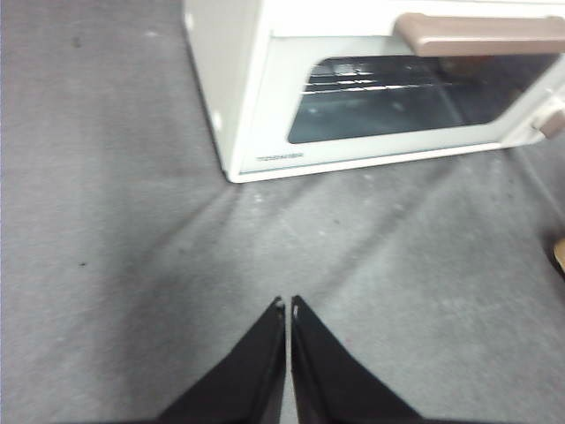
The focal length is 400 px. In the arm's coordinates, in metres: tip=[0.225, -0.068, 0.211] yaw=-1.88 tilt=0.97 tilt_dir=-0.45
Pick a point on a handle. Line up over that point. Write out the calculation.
Handle: at (433, 35)
Spot straight below the gripper: (238, 398)
Error right in the picture: about 0.080 m
Error up in the picture: about 0.156 m
Picture right, in the arm's axes = (cos(yaw), sin(yaw)) = (cos(-1.88), sin(-1.88)) = (-0.304, -0.953)
Picture up, in the arm's axes = (-sin(yaw), cos(yaw)) = (0.953, -0.304)
Move = error right * picture right + error up * picture up = 0.080 * (-0.304, -0.953) + 0.156 * (0.953, -0.304) = (0.124, -0.124) m
New position = tip + move = (0.225, -0.068) + (0.124, -0.124) = (0.349, -0.192) m
Distance to move = sqrt(0.124^2 + (-0.124)^2) = 0.175 m
Lined up already (within 0.02 m)? 0.175 >= 0.02, so no
